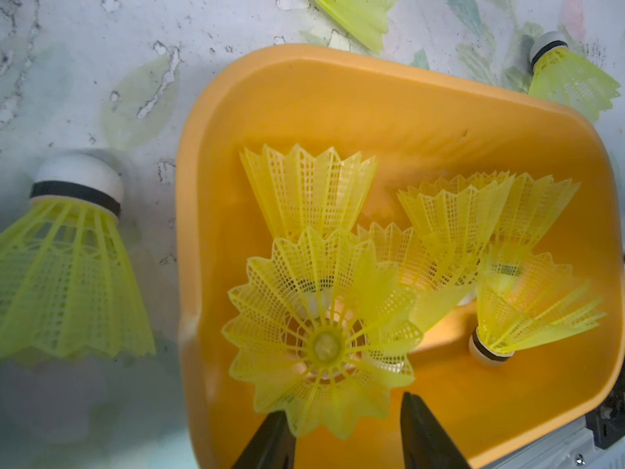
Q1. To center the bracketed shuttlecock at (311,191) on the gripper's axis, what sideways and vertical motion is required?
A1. 1.6 centimetres left; 5.8 centimetres up

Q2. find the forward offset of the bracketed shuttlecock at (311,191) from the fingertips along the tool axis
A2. Roughly 4.7 centimetres

